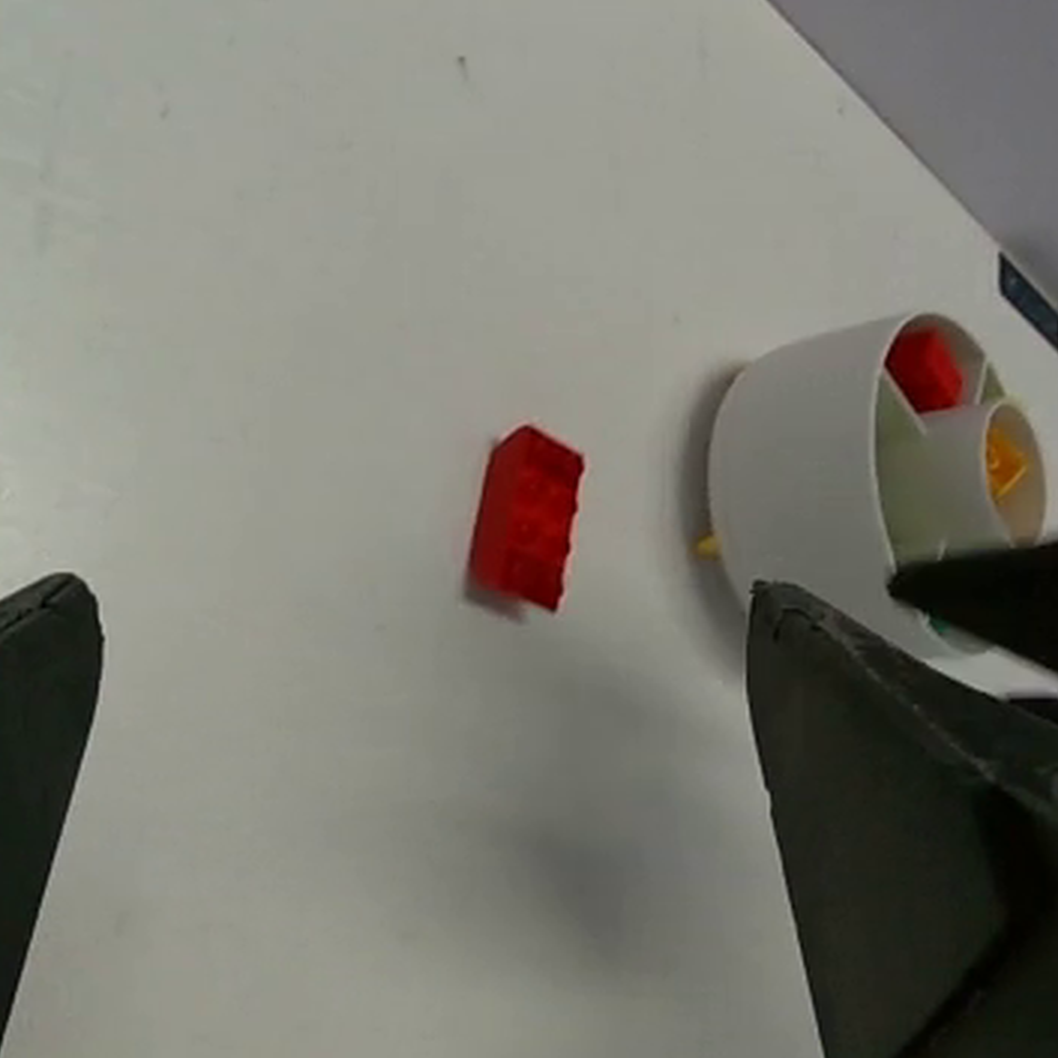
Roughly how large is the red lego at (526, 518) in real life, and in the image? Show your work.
Real size ≈ 6.0 cm
Edge pixels: (512, 594), (542, 435)
Apparent size = √((542 - 512)² + (594 - 435)²) = 162 px
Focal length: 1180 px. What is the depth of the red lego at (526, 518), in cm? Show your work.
Depth = focal length · real size / apparent size = 1180 · 6.0 / 162 = 43.7 cm
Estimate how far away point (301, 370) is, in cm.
39.0
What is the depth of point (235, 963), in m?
0.345
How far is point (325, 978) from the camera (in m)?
0.365
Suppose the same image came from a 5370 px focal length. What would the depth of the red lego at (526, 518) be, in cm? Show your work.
Depth = focal length · real size / apparent size = 5370 · 6.0 / 162 = 198.9 cm
